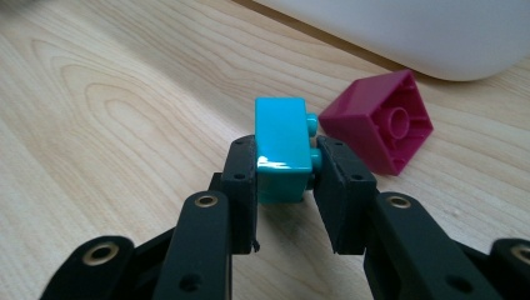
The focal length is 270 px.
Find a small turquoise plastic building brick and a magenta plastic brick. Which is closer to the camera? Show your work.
Small turquoise plastic building brick: at (283, 149), depth: about 8.9 cm
Magenta plastic brick: at (379, 120), depth: about 11.0 cm
Comparison: 8.9 < 11.0
Closer to the camera: small turquoise plastic building brick
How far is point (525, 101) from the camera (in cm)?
13.4
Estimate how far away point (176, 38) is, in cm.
18.2
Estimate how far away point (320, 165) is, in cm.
9.0
